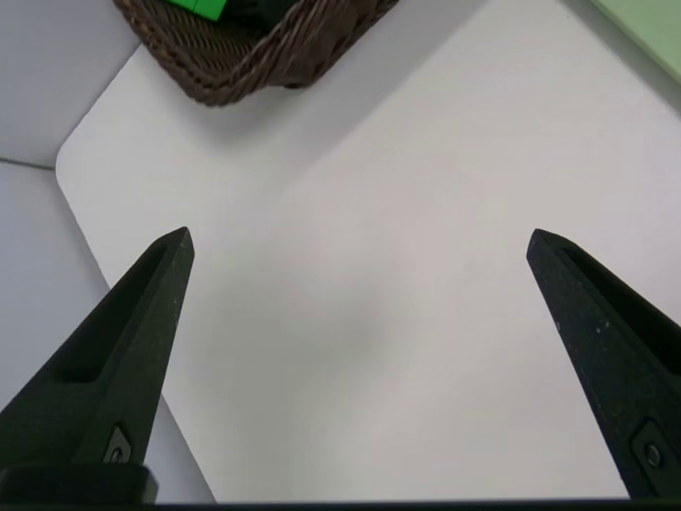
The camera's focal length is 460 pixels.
the surface at (128, 394) distance from viewpoint = 8 centimetres
more remote of the surface at (260, 230) and the surface at (94, 433) = the surface at (260, 230)
shallower of the surface at (274, 66) and the surface at (115, 164) = the surface at (274, 66)
the surface at (523, 239) depth estimate = 28 centimetres
point-to-point distance the surface at (128, 394)–the surface at (115, 164) = 40 centimetres
the surface at (273, 426) camera depth = 35 centimetres
